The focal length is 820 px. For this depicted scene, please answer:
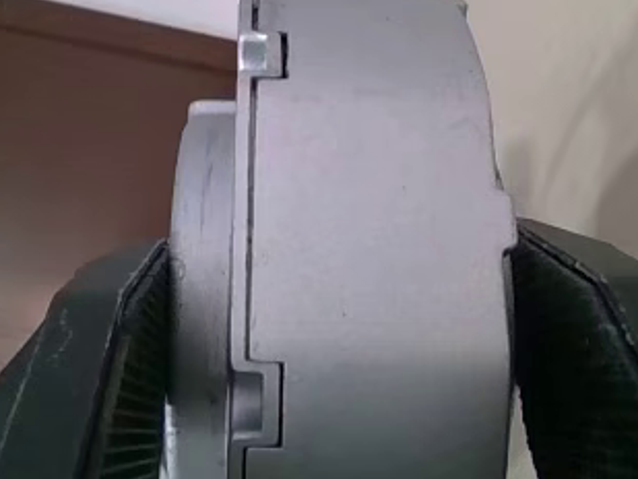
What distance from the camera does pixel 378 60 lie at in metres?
0.097

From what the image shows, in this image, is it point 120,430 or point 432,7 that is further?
point 432,7

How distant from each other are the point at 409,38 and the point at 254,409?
4.9 centimetres

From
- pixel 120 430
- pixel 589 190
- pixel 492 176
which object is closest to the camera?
pixel 120 430

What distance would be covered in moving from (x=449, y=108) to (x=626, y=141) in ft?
0.708

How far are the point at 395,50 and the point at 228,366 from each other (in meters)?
0.043

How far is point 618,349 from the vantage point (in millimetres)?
72

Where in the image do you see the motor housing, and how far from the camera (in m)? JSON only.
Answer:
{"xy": [362, 372], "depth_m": 0.082}

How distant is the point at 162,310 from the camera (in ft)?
0.288

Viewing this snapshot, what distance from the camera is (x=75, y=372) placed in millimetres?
69

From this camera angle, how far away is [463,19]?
4.14 inches

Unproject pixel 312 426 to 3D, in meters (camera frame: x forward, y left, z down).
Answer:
(0.082, 0.001, 0.018)

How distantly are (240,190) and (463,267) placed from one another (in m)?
0.024

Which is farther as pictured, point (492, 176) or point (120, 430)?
point (492, 176)

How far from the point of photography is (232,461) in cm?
8.1

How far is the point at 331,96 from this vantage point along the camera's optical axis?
0.092 m

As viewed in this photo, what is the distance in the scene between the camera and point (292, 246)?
0.275 feet

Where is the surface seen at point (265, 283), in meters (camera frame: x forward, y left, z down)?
(0.082, 0.005, 0.004)
